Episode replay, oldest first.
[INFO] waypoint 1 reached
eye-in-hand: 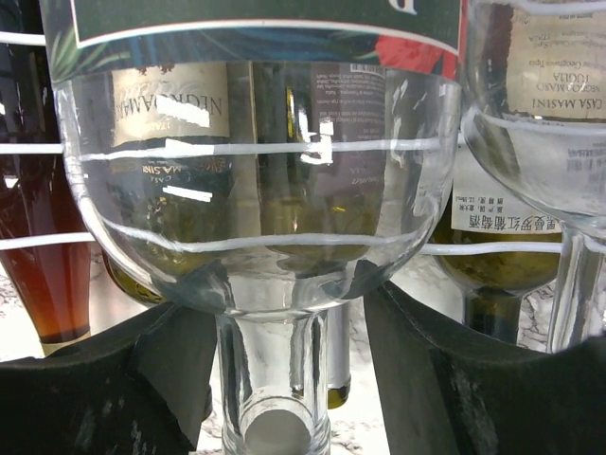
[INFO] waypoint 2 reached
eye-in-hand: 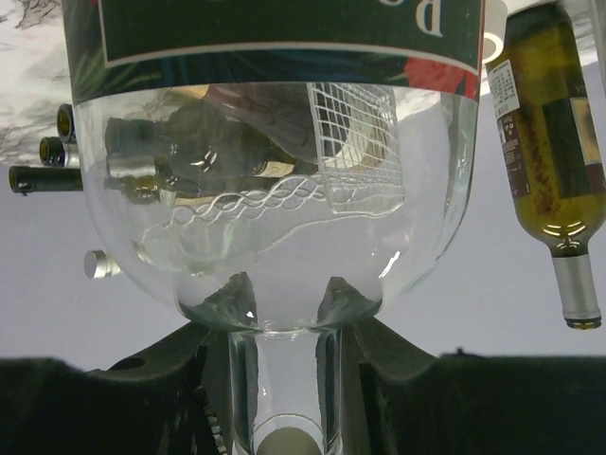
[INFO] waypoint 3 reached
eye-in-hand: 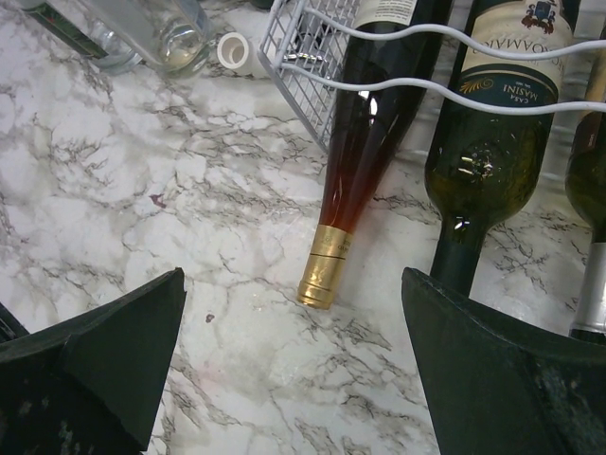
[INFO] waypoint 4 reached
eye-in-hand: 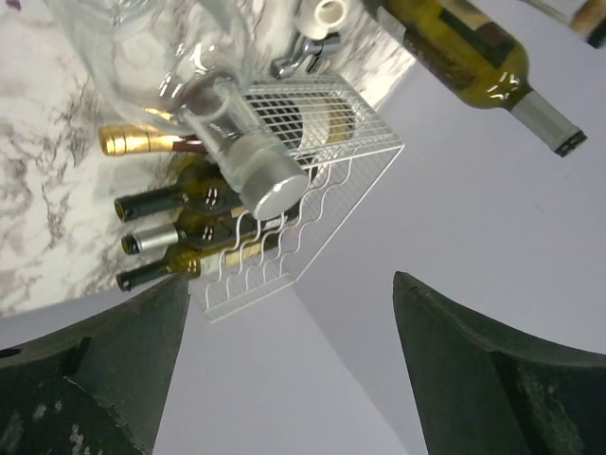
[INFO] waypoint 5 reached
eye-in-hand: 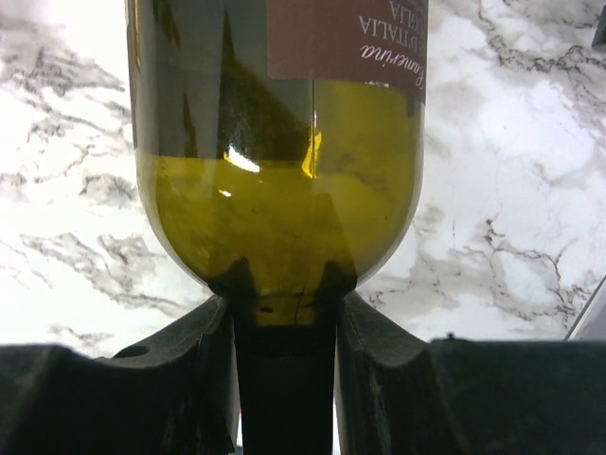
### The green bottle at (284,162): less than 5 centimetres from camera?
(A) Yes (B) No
(B) No

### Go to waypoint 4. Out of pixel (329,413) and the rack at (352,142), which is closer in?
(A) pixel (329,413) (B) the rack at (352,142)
(B) the rack at (352,142)

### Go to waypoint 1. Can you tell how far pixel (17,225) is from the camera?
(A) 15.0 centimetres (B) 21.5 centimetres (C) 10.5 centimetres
(B) 21.5 centimetres

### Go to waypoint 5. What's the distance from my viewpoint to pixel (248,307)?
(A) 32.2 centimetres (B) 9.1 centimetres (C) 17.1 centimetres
(B) 9.1 centimetres

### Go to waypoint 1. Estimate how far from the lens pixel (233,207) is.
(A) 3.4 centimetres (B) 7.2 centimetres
(B) 7.2 centimetres

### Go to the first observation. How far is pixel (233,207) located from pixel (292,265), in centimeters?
1.8 centimetres

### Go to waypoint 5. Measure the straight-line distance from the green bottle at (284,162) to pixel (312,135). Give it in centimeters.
0.7 centimetres

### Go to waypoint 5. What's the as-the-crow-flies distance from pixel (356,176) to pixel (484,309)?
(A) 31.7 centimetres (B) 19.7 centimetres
(B) 19.7 centimetres

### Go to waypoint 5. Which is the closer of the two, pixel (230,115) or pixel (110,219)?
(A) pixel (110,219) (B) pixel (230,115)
(B) pixel (230,115)

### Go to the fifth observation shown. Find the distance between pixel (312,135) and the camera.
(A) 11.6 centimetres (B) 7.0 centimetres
(B) 7.0 centimetres

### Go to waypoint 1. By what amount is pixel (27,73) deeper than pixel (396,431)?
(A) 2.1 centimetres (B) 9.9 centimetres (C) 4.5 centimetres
(B) 9.9 centimetres

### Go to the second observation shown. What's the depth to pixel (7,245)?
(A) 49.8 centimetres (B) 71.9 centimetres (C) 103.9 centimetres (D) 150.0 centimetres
(A) 49.8 centimetres

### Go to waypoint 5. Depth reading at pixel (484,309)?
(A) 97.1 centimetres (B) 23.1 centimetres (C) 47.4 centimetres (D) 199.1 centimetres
(B) 23.1 centimetres

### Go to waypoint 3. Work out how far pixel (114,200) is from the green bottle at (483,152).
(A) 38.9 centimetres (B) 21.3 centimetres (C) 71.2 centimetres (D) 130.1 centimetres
(A) 38.9 centimetres

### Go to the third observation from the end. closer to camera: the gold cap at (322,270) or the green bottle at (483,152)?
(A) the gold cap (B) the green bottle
(B) the green bottle

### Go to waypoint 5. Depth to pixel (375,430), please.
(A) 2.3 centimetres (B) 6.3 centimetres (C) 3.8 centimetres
(B) 6.3 centimetres

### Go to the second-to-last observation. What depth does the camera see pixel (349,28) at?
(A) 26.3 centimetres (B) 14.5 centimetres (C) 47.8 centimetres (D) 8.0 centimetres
(C) 47.8 centimetres

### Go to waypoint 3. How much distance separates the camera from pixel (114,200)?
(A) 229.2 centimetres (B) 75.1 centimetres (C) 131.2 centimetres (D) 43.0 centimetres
(D) 43.0 centimetres

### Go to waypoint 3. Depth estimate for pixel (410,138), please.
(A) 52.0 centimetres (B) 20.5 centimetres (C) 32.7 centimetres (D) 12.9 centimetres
(C) 32.7 centimetres

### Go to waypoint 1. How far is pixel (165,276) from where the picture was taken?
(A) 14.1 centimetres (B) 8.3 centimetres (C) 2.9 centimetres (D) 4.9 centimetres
(B) 8.3 centimetres

